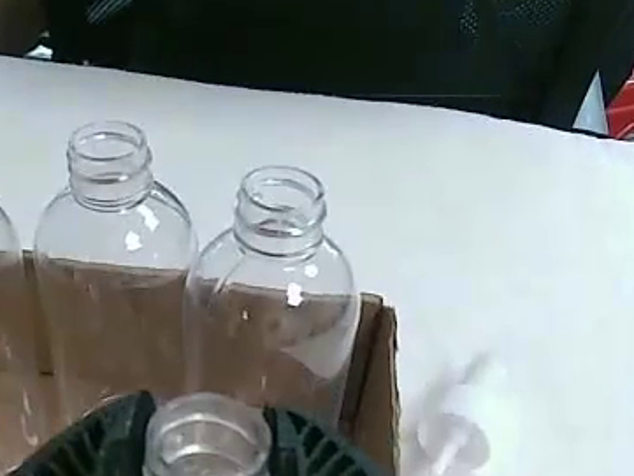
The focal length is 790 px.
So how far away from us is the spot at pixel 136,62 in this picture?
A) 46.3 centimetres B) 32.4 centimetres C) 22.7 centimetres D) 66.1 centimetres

D) 66.1 centimetres

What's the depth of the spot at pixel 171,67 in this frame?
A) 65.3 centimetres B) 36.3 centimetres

A) 65.3 centimetres

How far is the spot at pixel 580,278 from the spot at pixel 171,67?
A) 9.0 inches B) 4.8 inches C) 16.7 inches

C) 16.7 inches

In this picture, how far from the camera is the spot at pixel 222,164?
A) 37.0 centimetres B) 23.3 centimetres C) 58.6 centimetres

A) 37.0 centimetres

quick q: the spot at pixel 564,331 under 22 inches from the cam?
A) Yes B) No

A) Yes

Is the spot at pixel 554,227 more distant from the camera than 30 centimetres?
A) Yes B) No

A) Yes

